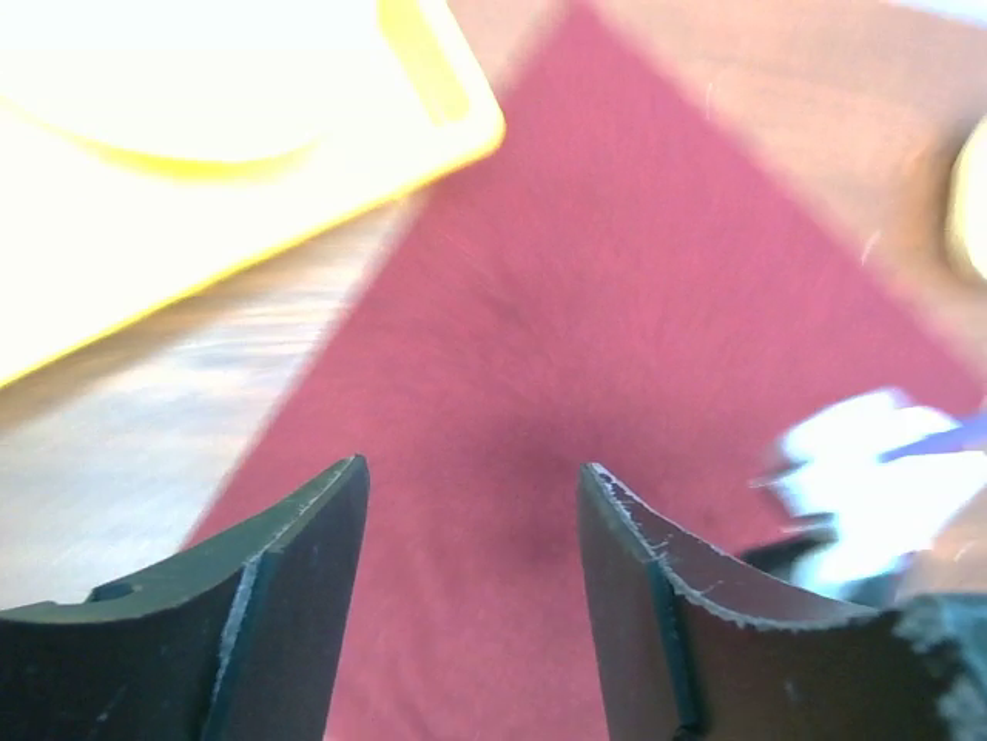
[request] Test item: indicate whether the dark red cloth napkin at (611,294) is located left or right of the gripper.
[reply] right
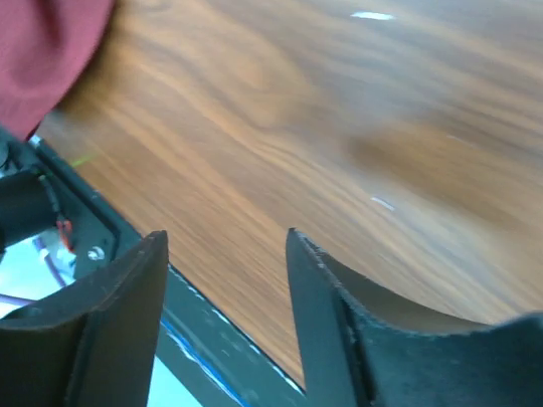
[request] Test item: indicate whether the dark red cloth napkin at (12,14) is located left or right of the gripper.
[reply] left
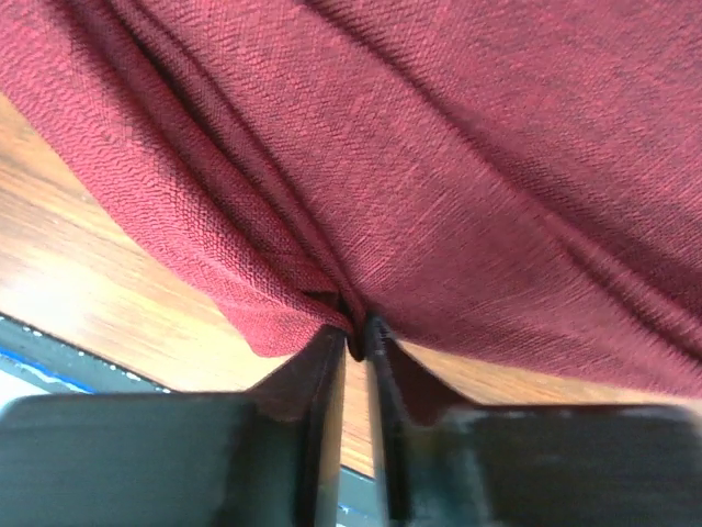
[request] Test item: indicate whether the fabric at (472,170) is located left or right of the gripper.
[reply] right
